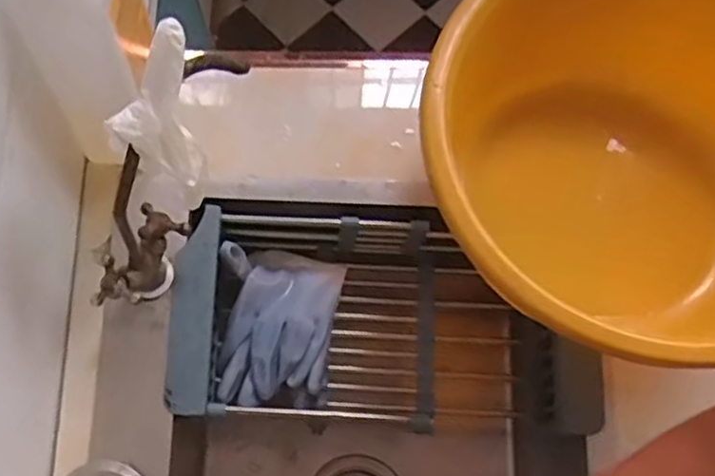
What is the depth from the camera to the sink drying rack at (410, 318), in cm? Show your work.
Edges: (167, 334), (600, 362)
Real span parallel to the image plane ~ 40.4 cm
Apparent span = sqrt((600 - 167)**2 + (362 - 334)**2) = 434 px
Focal length ~ 700 px
Distance from the camera = focal length * real span / apparent span = 700 * 40.4 / 434 = 65.2 cm
